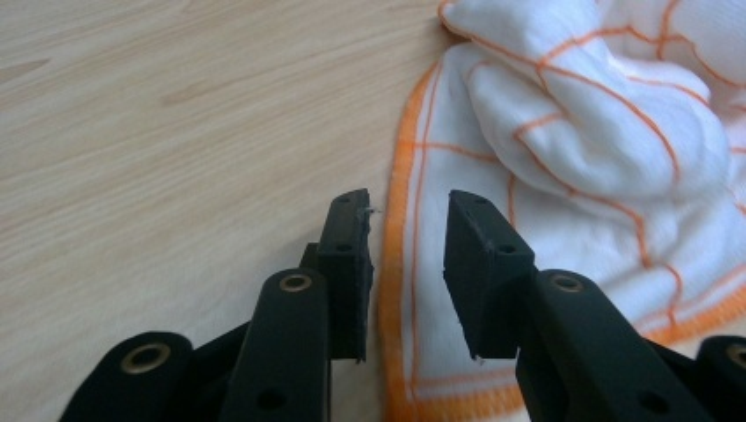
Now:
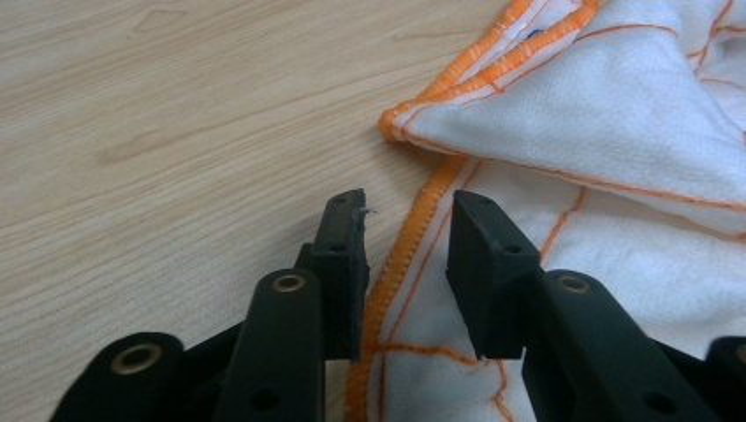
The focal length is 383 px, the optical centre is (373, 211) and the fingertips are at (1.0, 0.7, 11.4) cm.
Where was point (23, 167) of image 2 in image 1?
[107, 110]
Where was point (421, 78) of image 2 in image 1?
[412, 36]
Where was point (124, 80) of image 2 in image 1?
[177, 47]
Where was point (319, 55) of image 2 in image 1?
[329, 23]
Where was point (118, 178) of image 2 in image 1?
[179, 114]
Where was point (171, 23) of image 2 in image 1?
[211, 5]
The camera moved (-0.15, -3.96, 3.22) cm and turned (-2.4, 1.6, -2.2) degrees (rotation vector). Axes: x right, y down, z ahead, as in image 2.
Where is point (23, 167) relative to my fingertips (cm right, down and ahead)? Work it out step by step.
In image 1: (107, 110)
Lens distortion: small
Without the rotation = (107, 110) rotated by (2.4, -1.6, 2.2) degrees = (92, 80)
Disparity in y = 80 - 167 = -87 px
Pixels from centre = 80 - 211 = -131 px
Depth = (focal length * move down - pixels from centre * move ahead) / disparity = (383 * (-3.96) - (-131) * 3.22) / (-87) = (-1516.68 - (-421.82)) / (-87) = -1094.86 / (-87) = 12.6 cm
Right of the camera = (x - centre x) * depth / focal length = (23 - 373) * 12.6 / 383 = -11.5 cm
Down from the camera = (y - centre y) * depth / focal length = (167 - 211) * 12.6 / 383 = -1.4 cm
From the fingertips = (right, down, depth) - fingertips = (-11.5, -1.4, 12.6) - (1.0, 0.7, 11.4) = (-12.5, -2.1, 1.2) cm
If I closed now, would that point be between the fingertips? no
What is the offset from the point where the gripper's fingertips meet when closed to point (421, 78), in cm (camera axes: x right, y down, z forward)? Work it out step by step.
In image 1: (412, 36)
Lens distortion: small
Without the rotation = (412, 36) rotated by (2.4, -1.6, 2.2) degrees = (409, 18)
Disparity in y = 18 - 78 = -60 px
Pixels from centre = 18 - 211 = -193 px
Depth = (focal length * move down - pixels from centre * move ahead) / disparity = (383 * (-3.96) - (-193) * 3.22) / (-60) = (-1516.68 - (-621.46)) / (-60) = -895.22 / (-60) = 14.9 cm
Right of the camera = (x - centre x) * depth / focal length = (421 - 373) * 14.9 / 383 = 1.9 cm
Down from the camera = (y - centre y) * depth / focal length = (78 - 211) * 14.9 / 383 = -5.2 cm
From the fingertips = (right, down, depth) - fingertips = (1.9, -5.2, 14.9) - (1.0, 0.7, 11.4) = (0.9, -5.9, 3.5) cm
If I closed now, would that point be between the fingertips? no
